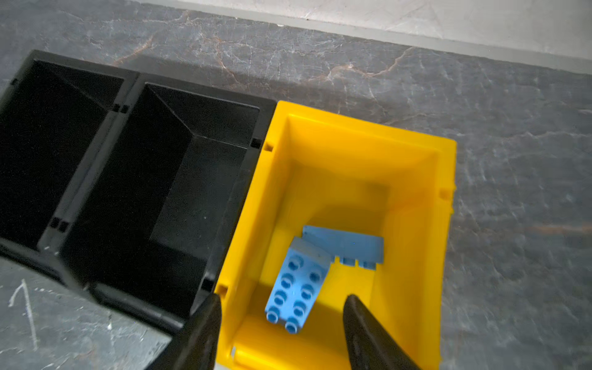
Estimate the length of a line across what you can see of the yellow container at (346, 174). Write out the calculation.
Actual span ≈ 12.1 cm
Edges: (234, 233), (445, 251)
Apparent span = √((445 − 234)² + (251 − 233)²) = 212 px
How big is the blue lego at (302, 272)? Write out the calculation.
Actual span ≈ 6.2 cm
Edges: (280, 322), (315, 246)
Apparent span = √((315 − 280)² + (322 − 246)²) = 84 px
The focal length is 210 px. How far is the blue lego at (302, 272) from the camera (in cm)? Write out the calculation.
Distance = focal length × actual span / apparent span = 210 × 6.2 / 84 = 15.5 cm
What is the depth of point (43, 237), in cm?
14.3
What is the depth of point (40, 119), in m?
0.20
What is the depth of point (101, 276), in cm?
17.2
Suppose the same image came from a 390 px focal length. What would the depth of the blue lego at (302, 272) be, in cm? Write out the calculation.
Distance = focal length × actual span / apparent span = 390 × 6.2 / 84 = 28.8 cm
